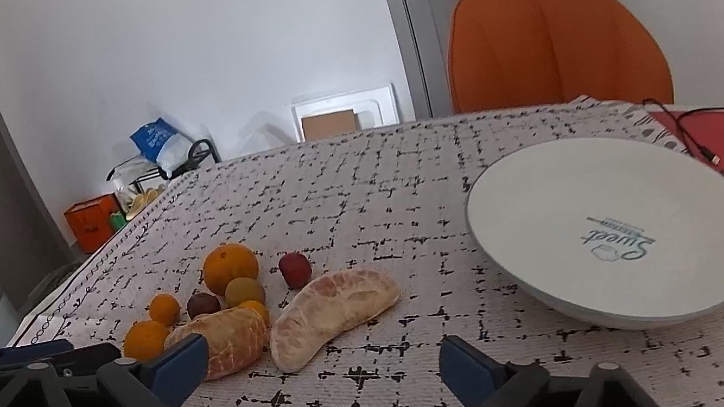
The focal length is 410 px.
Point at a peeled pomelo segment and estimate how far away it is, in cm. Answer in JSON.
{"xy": [333, 304], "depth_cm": 24.5}
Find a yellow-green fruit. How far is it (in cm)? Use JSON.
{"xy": [240, 289], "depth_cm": 27.5}
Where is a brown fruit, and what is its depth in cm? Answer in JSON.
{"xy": [203, 301], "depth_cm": 28.0}
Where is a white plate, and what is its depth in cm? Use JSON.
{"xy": [620, 233], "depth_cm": 22.4}
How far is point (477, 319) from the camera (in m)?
0.216
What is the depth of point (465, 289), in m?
0.239
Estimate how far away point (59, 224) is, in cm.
239.7
